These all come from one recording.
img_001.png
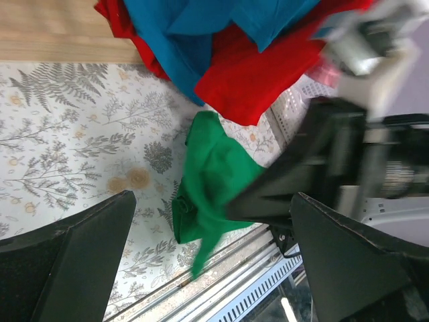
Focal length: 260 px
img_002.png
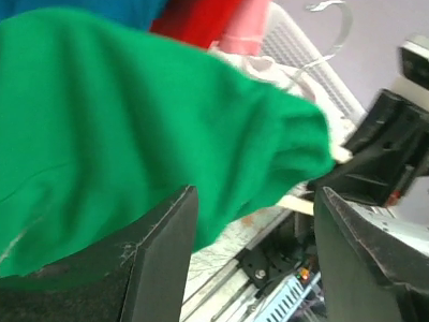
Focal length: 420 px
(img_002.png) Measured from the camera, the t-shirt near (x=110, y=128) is 0.211m away.
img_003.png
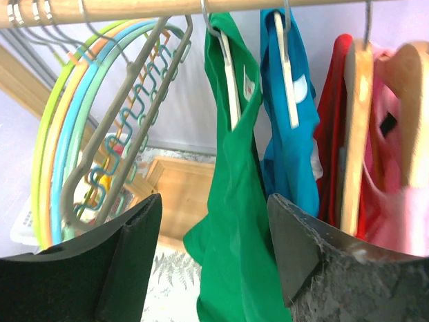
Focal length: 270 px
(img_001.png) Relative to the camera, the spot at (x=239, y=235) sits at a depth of 0.549m.
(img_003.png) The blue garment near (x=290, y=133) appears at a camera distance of 0.216m.
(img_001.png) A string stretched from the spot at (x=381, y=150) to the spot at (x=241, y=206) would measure 0.109m.
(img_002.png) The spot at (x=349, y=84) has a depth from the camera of 0.864m.
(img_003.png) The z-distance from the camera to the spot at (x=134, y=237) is 0.101m.
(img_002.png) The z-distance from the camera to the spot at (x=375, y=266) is 0.079m.
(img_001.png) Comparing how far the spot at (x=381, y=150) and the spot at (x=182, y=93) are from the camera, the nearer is the spot at (x=381, y=150).
